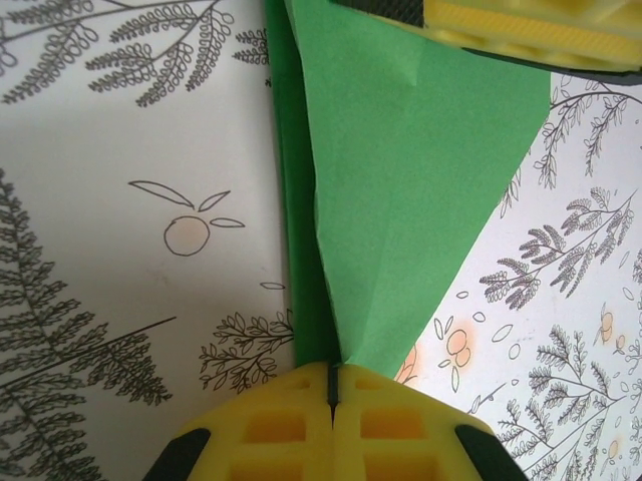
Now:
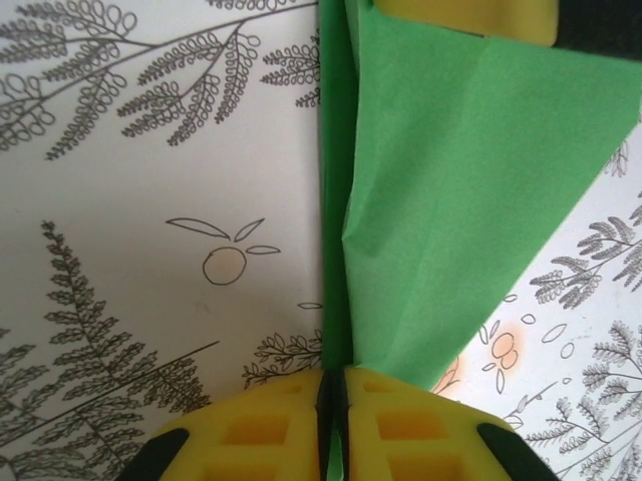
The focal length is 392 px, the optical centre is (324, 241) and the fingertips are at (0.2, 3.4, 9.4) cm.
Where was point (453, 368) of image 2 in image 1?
[411, 362]
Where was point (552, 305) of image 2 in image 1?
[499, 304]
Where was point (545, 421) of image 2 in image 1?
[497, 423]
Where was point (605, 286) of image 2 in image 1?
[544, 290]
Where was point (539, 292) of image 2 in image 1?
[487, 290]
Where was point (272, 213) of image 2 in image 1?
[237, 187]
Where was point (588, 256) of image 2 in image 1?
[528, 259]
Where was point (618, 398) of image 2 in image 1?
[560, 402]
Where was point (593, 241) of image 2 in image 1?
[532, 246]
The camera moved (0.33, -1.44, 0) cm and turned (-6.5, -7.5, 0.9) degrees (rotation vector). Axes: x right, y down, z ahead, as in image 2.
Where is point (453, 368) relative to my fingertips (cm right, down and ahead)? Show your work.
In image 1: (411, 362)
Lens distortion: small
With the camera's turn undone = (411, 362) rotated by (6.5, 7.5, -0.9) degrees = (465, 317)
Disparity in y = 317 - 368 = -51 px
Pixels from centre = 317 - 241 = 76 px
Depth = (focal length * move down - pixels from centre * move ahead) / disparity = (392 * (-1.44) - 76 * 0) / (-51) = (-564.48 - 0) / (-51) = -564.48 / (-51) = 11.1 cm
Right of the camera = (x - centre x) * depth / focal length = (453 - 324) * 11.1 / 392 = 3.7 cm
Down from the camera = (y - centre y) * depth / focal length = (368 - 241) * 11.1 / 392 = 3.6 cm
From the fingertips = (right, down, depth) - fingertips = (3.7, 3.6, 11.1) - (0.2, 3.4, 9.4) = (3.5, 0.2, 1.7) cm
Would closing now pinch that exact spot? maybe
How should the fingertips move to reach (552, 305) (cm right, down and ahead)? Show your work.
In image 1: (499, 304)
Lens distortion: small
With the camera's turn undone = (499, 304) rotated by (6.5, 7.5, -0.9) degrees = (563, 258)
Disparity in y = 258 - 305 = -47 px
Pixels from centre = 258 - 241 = 17 px
Depth = (focal length * move down - pixels from centre * move ahead) / disparity = (392 * (-1.44) - 17 * 0) / (-47) = (-564.48 - 0) / (-47) = -564.48 / (-47) = 12.0 cm
Right of the camera = (x - centre x) * depth / focal length = (552 - 324) * 12.0 / 392 = 7.0 cm
Down from the camera = (y - centre y) * depth / focal length = (305 - 241) * 12.0 / 392 = 2.0 cm
From the fingertips = (right, down, depth) - fingertips = (7.0, 2.0, 12.0) - (0.2, 3.4, 9.4) = (6.8, -1.4, 2.6) cm
Would closing now pinch that exact spot? no
